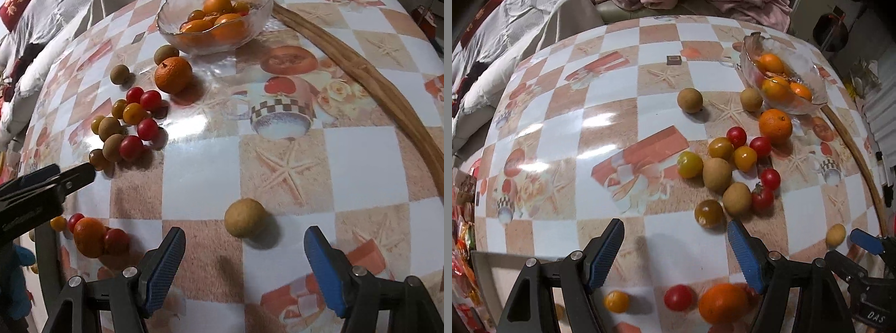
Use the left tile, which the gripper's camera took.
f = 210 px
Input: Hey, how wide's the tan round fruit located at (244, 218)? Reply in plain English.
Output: About 27 mm.
